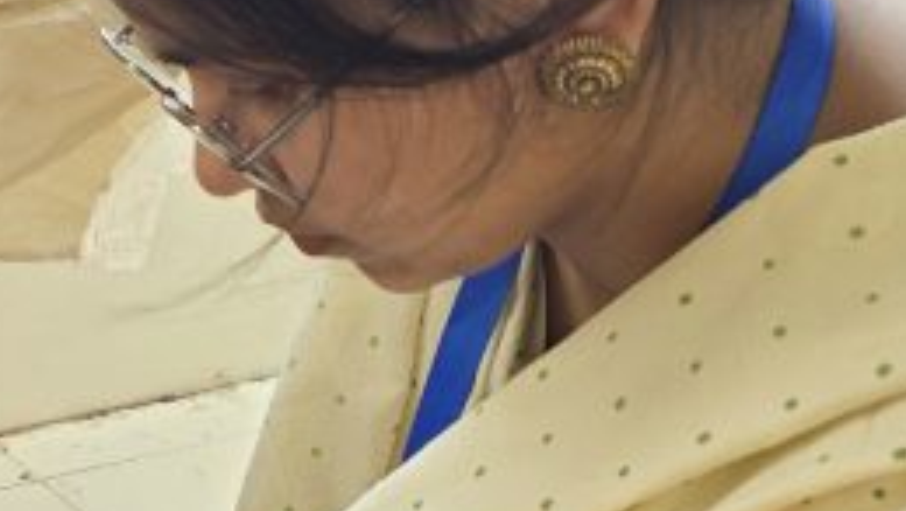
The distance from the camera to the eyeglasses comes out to 44.0 inches.
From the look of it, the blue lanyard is 45.2 inches from the camera.
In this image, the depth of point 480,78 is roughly 42.3 inches.
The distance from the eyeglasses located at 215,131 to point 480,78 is 3.4 inches.
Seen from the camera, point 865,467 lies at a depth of 42.1 inches.
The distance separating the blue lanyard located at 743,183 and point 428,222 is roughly 4.2 inches.
